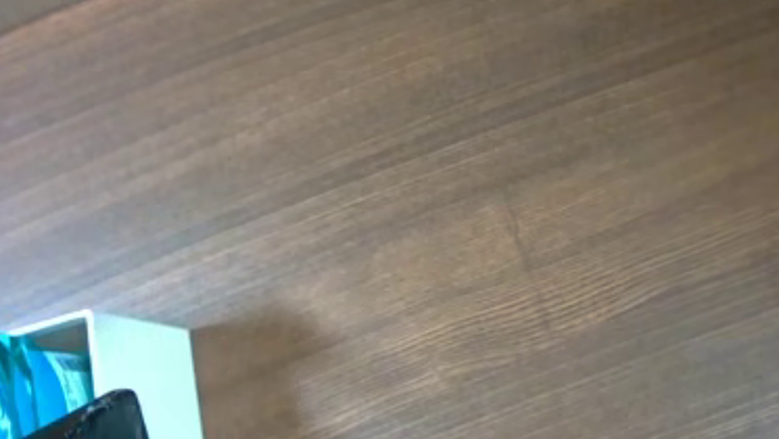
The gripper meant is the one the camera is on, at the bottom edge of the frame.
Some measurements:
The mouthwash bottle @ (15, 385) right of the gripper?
No.
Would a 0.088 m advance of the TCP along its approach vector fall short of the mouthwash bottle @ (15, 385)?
Yes.
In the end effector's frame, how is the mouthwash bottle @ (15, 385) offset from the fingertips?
Left: 0.220 m / down: 0.145 m / forward: 0.169 m.
